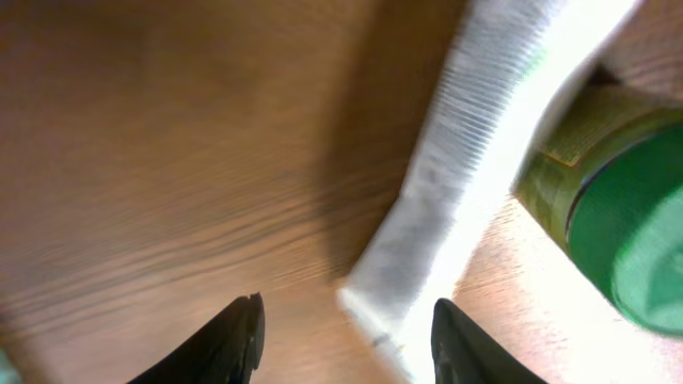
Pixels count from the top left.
[INFO] fingertips → the lid at pixel x=626, y=219: 3.4 in
